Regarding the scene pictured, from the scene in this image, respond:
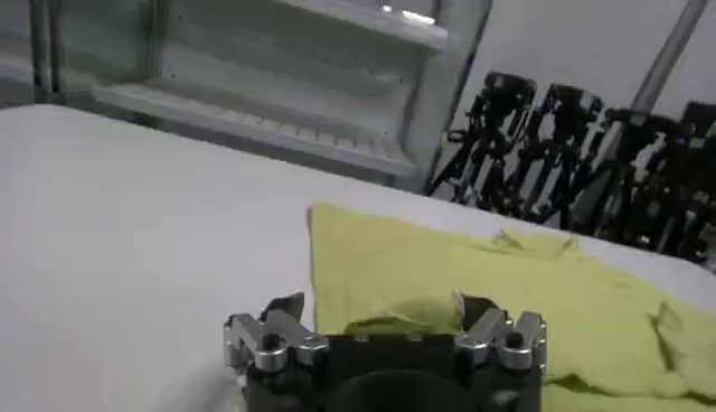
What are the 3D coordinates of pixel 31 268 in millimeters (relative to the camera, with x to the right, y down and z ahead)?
(-221, 39, 247)

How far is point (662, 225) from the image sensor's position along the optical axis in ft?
4.459

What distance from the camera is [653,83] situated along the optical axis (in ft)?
5.431

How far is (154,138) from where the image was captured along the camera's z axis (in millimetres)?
533

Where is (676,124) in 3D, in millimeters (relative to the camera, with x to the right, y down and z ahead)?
(1023, -277, 1182)

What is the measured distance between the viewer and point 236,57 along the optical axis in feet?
4.276

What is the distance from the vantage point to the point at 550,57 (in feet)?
5.246

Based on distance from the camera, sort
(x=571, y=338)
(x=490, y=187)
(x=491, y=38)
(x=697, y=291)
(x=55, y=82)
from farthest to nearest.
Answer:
(x=491, y=38)
(x=490, y=187)
(x=55, y=82)
(x=697, y=291)
(x=571, y=338)

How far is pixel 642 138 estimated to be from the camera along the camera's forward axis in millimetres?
1282

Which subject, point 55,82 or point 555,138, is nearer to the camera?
point 55,82

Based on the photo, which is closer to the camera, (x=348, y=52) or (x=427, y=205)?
(x=427, y=205)

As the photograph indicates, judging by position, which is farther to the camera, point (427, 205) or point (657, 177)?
point (657, 177)

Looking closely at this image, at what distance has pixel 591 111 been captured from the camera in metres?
1.258

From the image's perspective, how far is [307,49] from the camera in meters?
1.313

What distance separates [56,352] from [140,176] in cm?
25.8

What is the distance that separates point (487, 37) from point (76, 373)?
1.717 m

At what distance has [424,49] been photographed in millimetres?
1333

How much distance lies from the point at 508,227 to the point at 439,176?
0.858 metres

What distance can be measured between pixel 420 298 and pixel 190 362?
202mm

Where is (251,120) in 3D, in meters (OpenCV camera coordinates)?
(-0.319, -0.266, 1.088)

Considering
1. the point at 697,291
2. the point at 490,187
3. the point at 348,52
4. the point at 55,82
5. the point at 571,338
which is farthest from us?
the point at 348,52

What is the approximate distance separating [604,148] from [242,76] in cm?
143.1

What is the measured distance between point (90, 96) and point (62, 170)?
2.552ft
